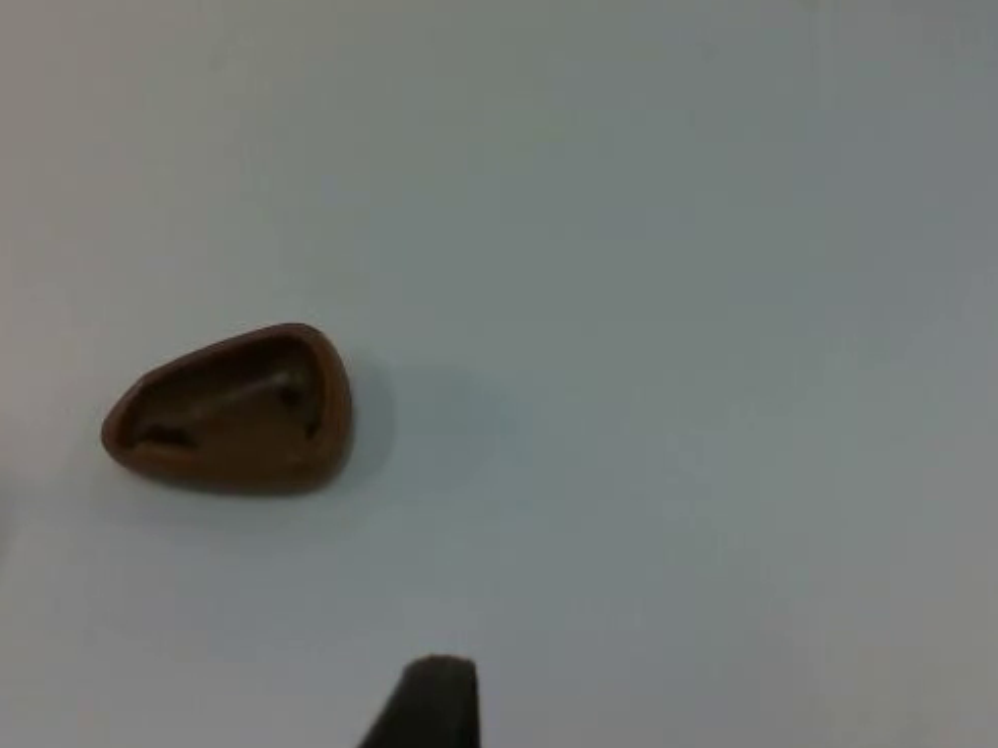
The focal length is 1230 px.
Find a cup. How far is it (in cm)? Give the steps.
Location: (234, 411)
Edge pixels: (112, 409), (352, 409)
Apparent size = 352 - 112 = 240 px
Actual size ≈ 9.4 cm
Distance from the camera = focal length · actual size / apparent size = 1230 · 9.4 / 240 = 48.2 cm
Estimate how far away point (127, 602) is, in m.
0.45
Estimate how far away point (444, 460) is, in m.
0.49
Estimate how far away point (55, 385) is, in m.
0.52
